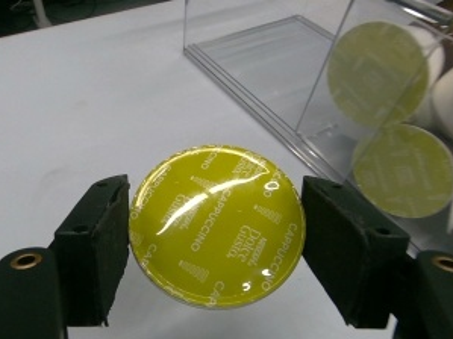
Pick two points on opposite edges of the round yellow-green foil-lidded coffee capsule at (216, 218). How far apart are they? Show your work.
True size ≈ 4.9 cm
Edge pixels: (216, 146), (216, 307)
Size in the image = 307 - 146 = 161 px
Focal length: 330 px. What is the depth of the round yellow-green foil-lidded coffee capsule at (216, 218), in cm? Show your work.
Distance from the camera = focal length * true size / size in the image = 330 * 4.9 / 161 = 10.0 cm
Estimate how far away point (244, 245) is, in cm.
9.4
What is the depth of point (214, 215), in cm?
9.6
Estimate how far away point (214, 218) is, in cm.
9.6
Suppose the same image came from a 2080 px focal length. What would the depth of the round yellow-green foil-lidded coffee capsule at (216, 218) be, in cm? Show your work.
Distance from the camera = focal length * true size / size in the image = 2080 * 4.9 / 161 = 63.3 cm
